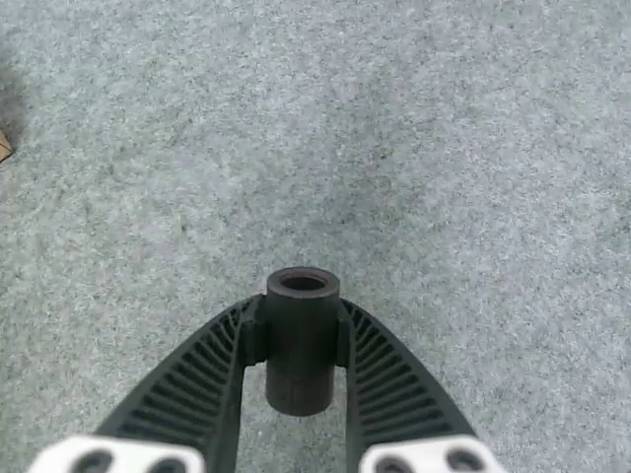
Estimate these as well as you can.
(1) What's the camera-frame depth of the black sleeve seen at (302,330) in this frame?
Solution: 0.125 m
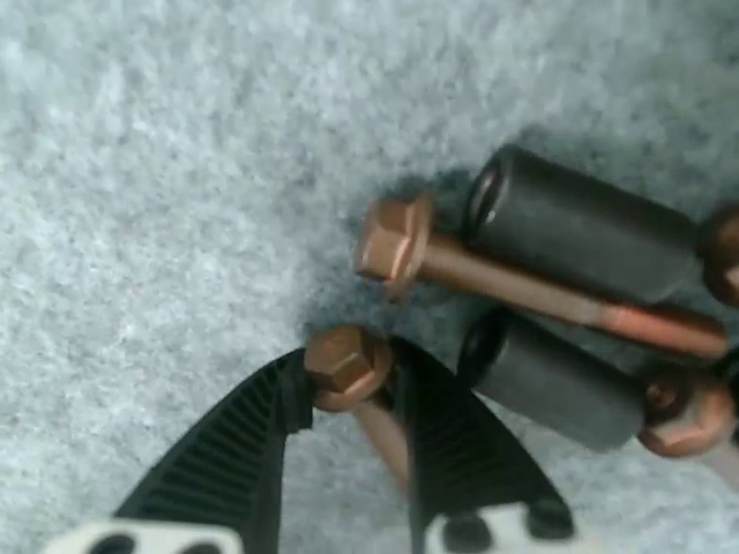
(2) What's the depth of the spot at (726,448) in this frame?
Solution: 0.105 m
